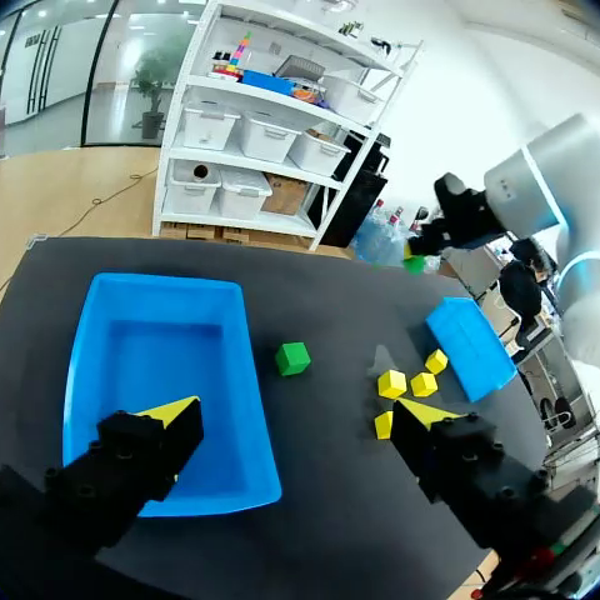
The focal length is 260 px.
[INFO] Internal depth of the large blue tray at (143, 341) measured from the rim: 3 inches
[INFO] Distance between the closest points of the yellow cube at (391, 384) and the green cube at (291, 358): 5 inches
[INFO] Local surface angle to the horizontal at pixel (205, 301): 86 deg
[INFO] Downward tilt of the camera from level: 41 deg
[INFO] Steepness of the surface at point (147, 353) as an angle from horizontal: 1 deg
